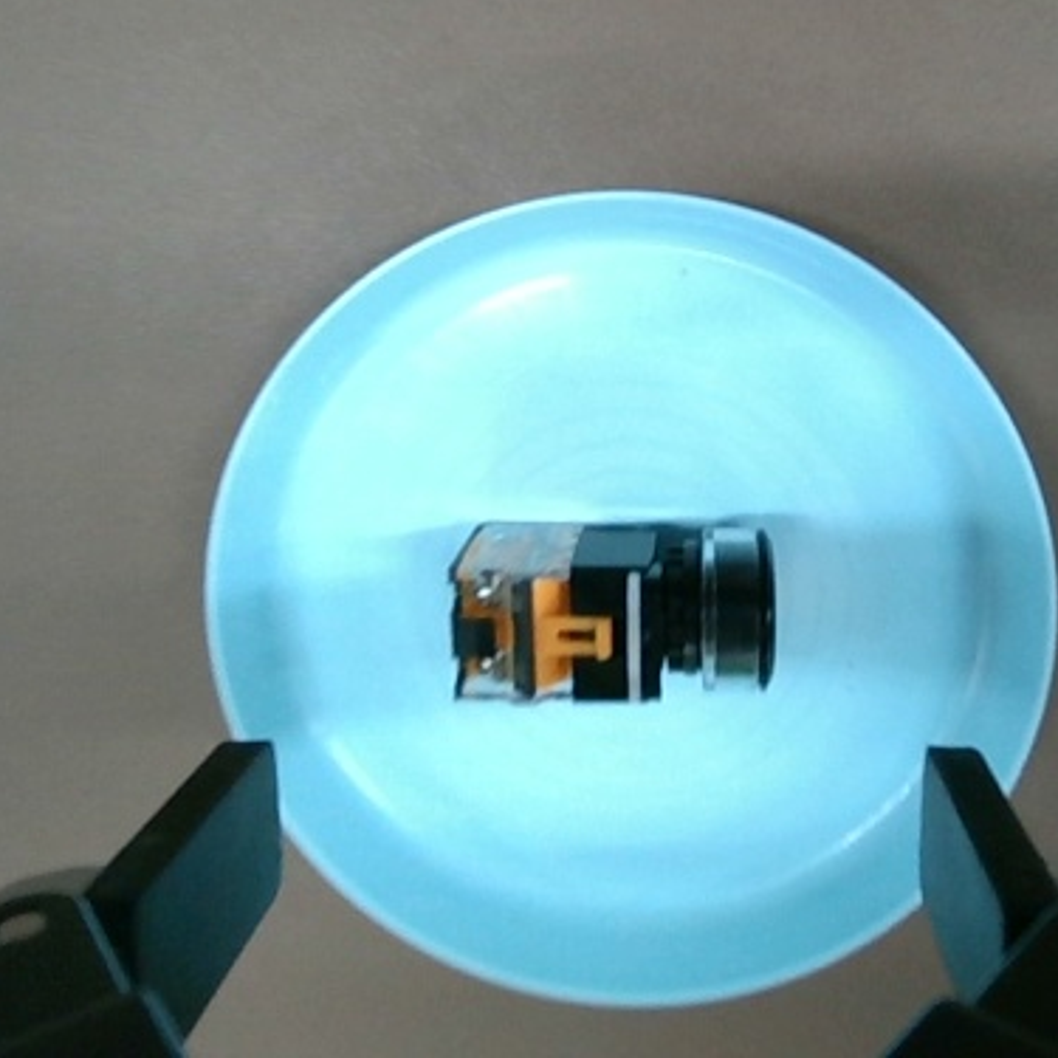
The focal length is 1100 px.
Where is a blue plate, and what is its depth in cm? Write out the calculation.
Pixel: (593, 354)
Edge pixels: (376, 919), (880, 271)
Span in the image = √((880 - 376)² + (919 - 271)²) = 821 px
Physical span ≈ 18.6 cm
Distance = focal length · physical span / span in the image = 1100 · 18.6 / 821 = 24.9 cm
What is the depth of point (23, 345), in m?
0.251
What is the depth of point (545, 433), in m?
0.246
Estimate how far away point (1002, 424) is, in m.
0.231
